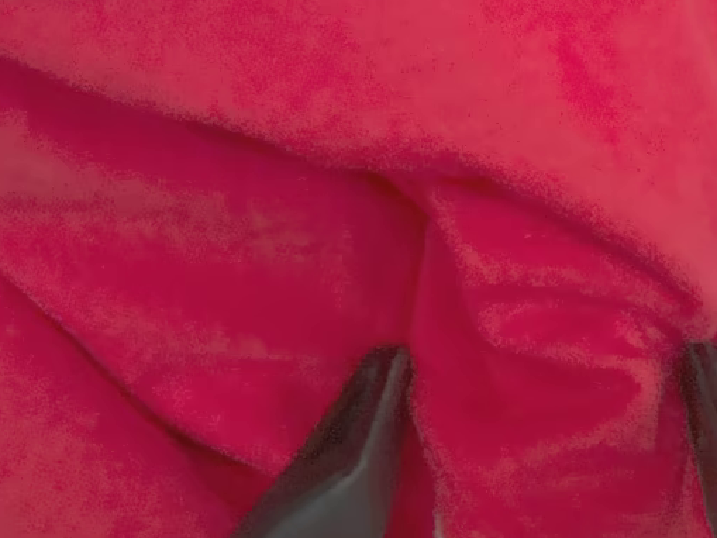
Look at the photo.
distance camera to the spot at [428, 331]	0.100 m
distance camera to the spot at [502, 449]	0.087 m
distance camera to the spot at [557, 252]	0.087 m
